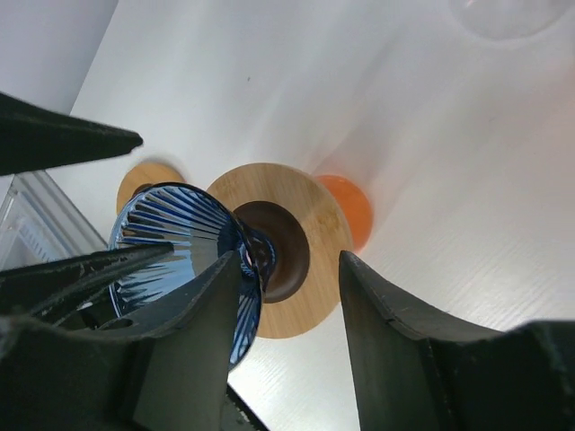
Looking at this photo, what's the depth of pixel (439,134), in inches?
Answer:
12.2 in.
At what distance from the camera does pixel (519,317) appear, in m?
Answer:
0.300 m.
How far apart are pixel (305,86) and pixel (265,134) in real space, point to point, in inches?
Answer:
2.5 in.
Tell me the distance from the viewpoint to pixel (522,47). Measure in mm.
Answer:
280 mm.
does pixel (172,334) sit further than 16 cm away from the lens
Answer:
No.
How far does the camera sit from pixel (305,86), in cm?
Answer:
35.4 cm.
